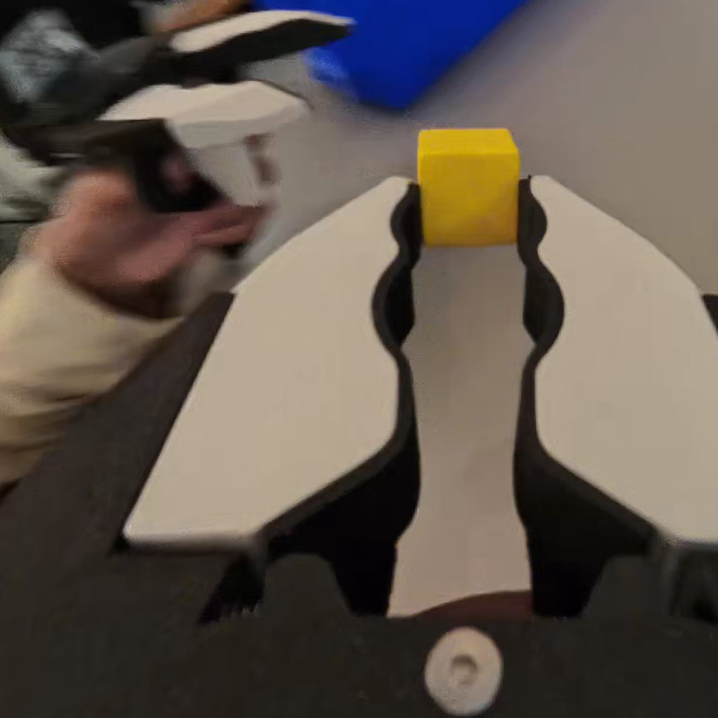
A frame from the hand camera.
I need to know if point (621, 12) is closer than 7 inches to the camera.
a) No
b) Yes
a
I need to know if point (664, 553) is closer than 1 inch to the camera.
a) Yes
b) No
b
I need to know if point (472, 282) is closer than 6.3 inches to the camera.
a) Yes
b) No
b
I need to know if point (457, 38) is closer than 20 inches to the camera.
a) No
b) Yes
b
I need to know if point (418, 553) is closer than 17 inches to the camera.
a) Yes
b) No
a
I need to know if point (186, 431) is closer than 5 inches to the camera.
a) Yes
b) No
a
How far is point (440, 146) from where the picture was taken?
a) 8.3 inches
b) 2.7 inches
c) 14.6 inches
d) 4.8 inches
d
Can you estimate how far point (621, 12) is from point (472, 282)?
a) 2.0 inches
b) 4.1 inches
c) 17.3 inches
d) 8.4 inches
d
